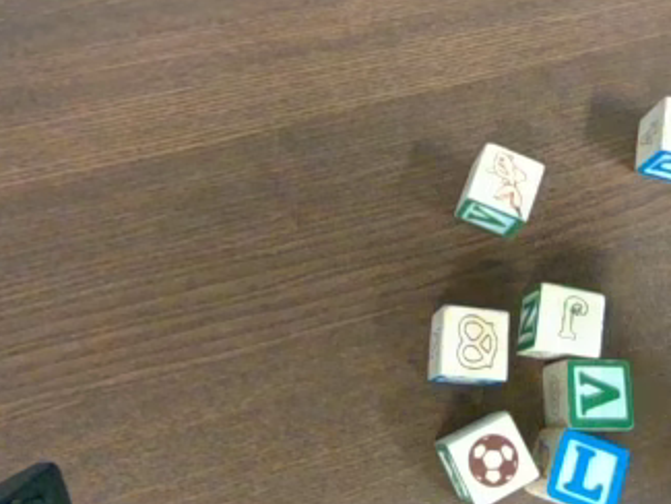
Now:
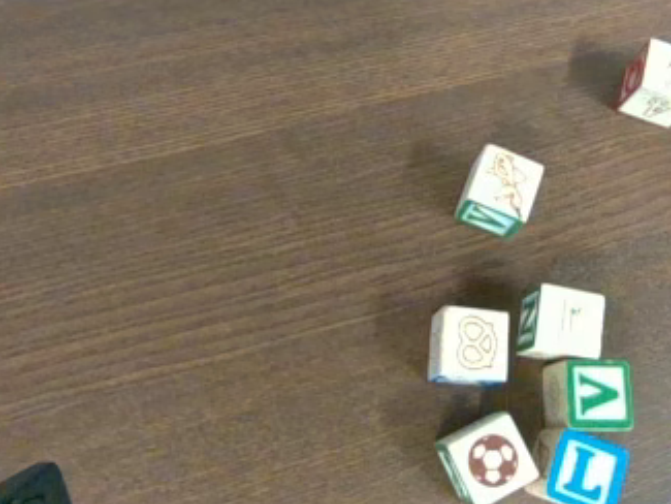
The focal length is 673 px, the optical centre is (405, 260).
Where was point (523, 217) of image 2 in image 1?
[523, 216]
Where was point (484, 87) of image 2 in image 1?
[483, 86]
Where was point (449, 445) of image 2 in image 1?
[449, 444]
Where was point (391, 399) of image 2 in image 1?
[391, 399]
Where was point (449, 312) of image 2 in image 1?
[449, 312]
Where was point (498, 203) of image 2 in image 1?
[499, 202]
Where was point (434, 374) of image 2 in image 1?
[434, 374]
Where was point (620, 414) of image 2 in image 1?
[621, 413]
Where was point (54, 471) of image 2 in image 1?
on the gripper
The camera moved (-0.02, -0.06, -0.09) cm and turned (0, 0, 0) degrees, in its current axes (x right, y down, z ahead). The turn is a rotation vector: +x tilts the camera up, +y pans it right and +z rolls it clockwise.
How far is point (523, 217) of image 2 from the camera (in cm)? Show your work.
Match in image 1: (523, 216)
Lens distortion: small
With the camera's turn undone = (523, 216) rotated by (0, 0, 0) degrees = (523, 216)
Shift in y = 216 − 217 = -1 px, too small to triangulate
Depth ≈ 31.0 cm
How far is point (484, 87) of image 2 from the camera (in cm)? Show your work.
Match in image 1: (483, 86)
Lens distortion: small
With the camera's turn undone = (483, 86) rotated by (0, 0, 0) degrees = (483, 86)
Shift in x = 483 − 484 = -1 px, too small to triangulate
Depth ≈ 36.1 cm
